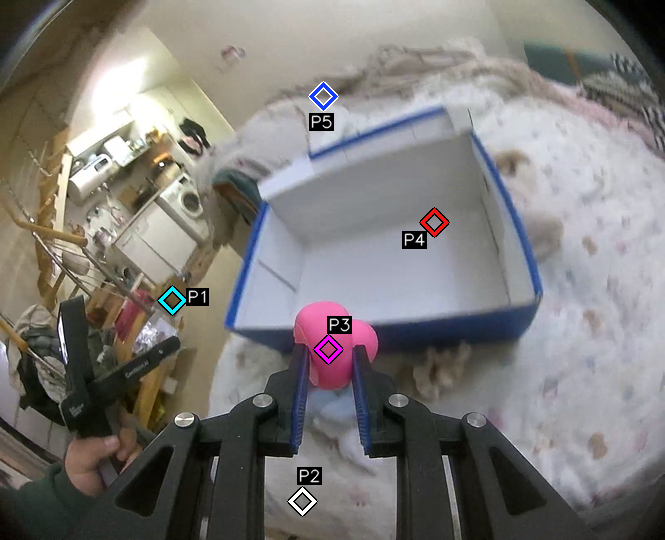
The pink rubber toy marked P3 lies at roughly 11 centimetres from the camera.
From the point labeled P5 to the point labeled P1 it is 199 centimetres.
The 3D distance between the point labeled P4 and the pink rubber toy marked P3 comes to 30 centimetres.
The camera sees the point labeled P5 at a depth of 126 centimetres.
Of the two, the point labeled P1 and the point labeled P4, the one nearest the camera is the point labeled P4.
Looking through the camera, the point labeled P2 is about 21 centimetres away.
